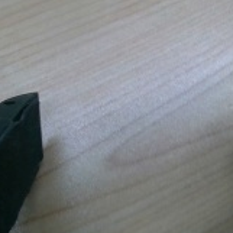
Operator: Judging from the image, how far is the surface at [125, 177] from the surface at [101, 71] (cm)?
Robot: 4.2 cm
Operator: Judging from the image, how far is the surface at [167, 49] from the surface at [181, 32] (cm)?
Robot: 1.1 cm
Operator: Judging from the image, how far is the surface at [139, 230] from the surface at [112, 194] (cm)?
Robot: 1.3 cm
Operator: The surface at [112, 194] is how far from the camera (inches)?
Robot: 3.9 in
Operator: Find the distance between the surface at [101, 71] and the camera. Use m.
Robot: 0.120 m
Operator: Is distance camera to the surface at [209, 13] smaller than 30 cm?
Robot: yes
